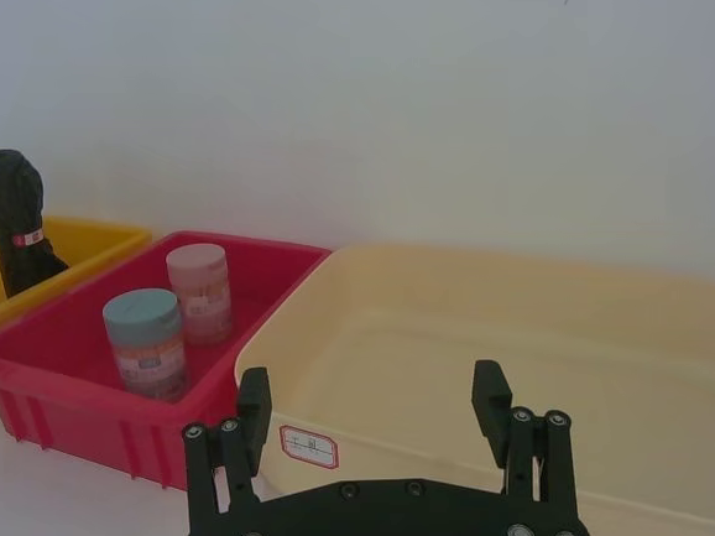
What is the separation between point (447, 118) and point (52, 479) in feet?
1.269

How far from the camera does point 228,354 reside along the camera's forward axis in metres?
0.304

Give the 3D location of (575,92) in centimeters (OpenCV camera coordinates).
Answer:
(16.7, -13.5, 37.4)

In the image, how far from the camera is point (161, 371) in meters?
0.335

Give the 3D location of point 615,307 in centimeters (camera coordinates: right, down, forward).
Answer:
(21.9, 3.4, 41.4)

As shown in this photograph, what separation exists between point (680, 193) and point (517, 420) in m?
0.333

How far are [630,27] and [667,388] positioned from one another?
27.5 cm

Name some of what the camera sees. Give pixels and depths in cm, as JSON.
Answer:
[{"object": "red bin", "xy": [66, 412], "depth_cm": 29.4}]

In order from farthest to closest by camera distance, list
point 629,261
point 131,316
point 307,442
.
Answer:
point 629,261, point 131,316, point 307,442

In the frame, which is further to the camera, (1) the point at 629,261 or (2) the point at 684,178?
(1) the point at 629,261

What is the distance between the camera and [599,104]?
373mm

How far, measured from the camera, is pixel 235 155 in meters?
0.467

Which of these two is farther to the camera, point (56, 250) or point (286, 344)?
point (56, 250)

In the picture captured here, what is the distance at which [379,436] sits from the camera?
0.341 meters

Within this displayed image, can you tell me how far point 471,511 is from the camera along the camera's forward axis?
105mm

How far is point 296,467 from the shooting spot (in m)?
0.244

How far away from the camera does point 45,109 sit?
1.641ft

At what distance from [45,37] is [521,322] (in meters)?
0.530
